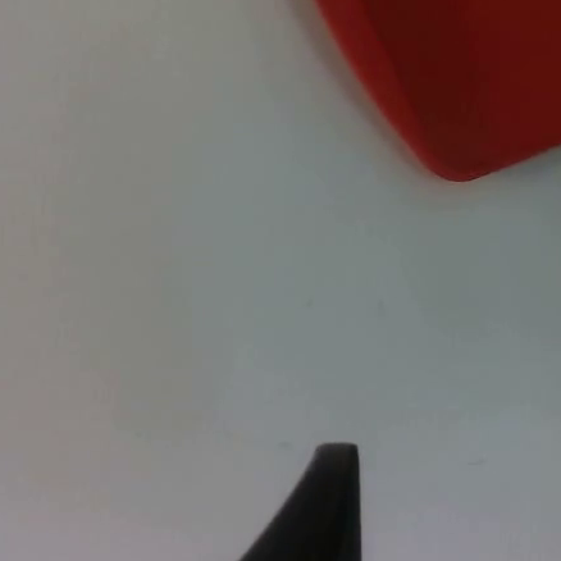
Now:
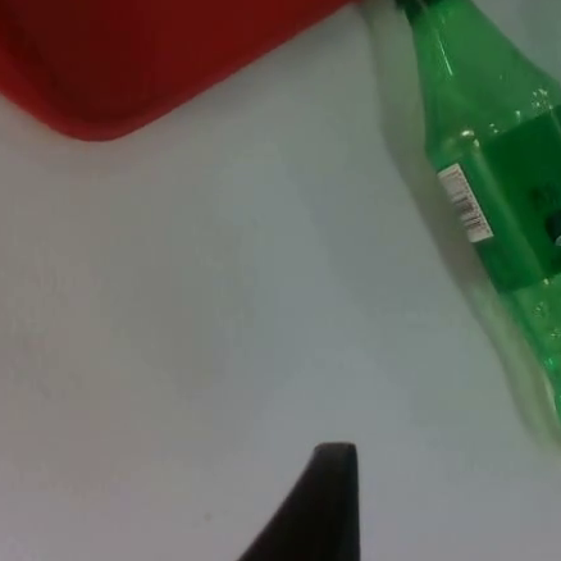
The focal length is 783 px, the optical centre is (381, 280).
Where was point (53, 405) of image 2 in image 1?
[393, 352]
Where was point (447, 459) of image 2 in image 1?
out of view
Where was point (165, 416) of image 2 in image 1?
[462, 379]
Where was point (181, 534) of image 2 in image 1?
[461, 466]
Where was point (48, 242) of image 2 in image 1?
[406, 243]
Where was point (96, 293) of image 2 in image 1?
[430, 283]
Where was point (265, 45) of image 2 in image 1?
out of view
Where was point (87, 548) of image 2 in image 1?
[399, 459]
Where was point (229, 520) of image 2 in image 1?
[495, 466]
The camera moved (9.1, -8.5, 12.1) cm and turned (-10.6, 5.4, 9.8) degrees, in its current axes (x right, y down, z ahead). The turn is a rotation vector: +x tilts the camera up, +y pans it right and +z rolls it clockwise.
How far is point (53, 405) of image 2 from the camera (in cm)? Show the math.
In image 1: (393, 352)
Lens distortion: small
Corrected for the turn = (393, 352) rotated by (10.6, -5.4, -9.8) degrees = (319, 211)
Disparity in x = 319 − 53 = 266 px
Pixels from centre = 319 − 381 = -62 px
Depth = (focal length × move right − pixels from centre × move ahead) / disparity = (783 × 9.1 − (-62) × 12.1) / 266 = (7125.3 − (-750.2)) / 266 = 7875.5 / 266 = 29.6 cm
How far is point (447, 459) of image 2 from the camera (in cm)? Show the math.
In image 1: out of view, so can't triangulate
Estimated depth ≈ 34.9 cm
